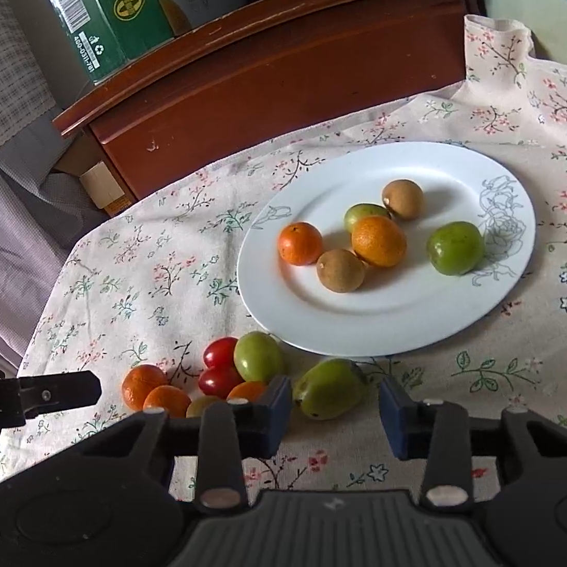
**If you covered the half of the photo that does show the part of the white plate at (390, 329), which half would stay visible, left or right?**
left

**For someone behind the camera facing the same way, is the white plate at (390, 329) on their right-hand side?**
yes

